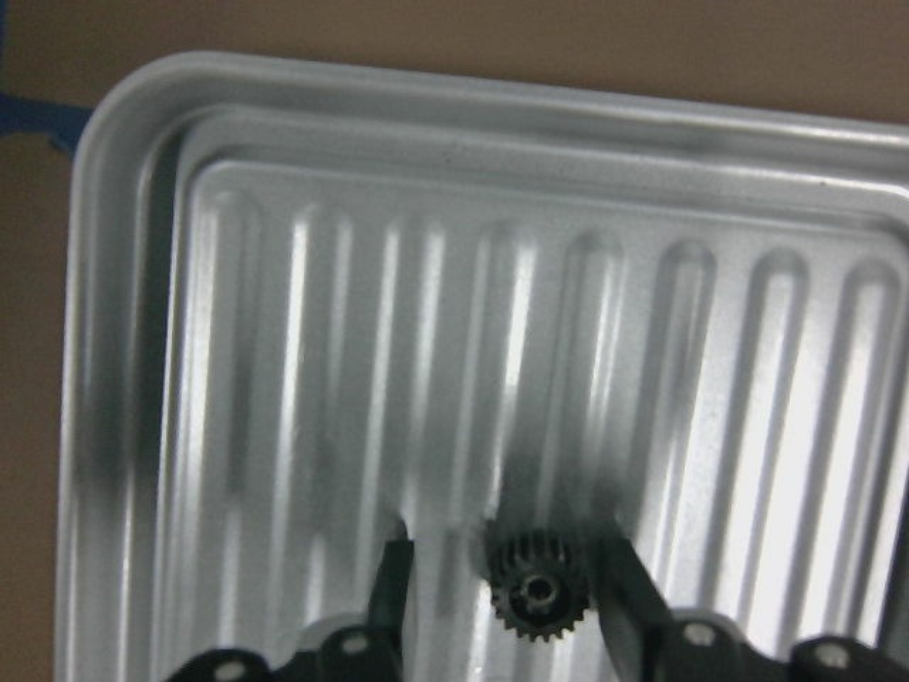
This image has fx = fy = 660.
Question: I need the width of the small black bearing gear. Report lengths in centimeters. A rough figure will do.
Answer: Around 2 cm, I'd say.

Question: depth of the ribbed metal tray
Report lengths in centimeters. A rough figure will do.
Answer: About 15 cm from the camera.

